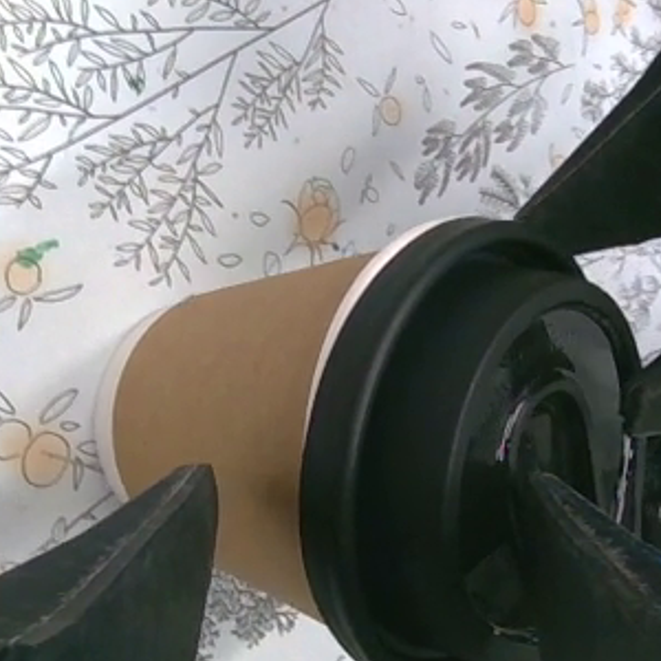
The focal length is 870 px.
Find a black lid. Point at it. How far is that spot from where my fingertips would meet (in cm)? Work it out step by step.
Where the fingertips would meet: at (364, 491), depth ≈ 14.9 cm
Black lid: at (481, 358), depth ≈ 13.5 cm
Ahead = object depth − fingertip depth = 13.5 − 14.9 = -1.4 cm
Right of the fingertips ≈ 1.8 cm
Down from the fingertips ≈ -2.2 cm
Distance = √(ahead² + right² + down²) = √((-1.4)² + 1.8² + (-2.2)²) = 3.2 cm
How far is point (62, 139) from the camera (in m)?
0.197
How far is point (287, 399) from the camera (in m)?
0.144
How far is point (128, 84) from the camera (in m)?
0.208
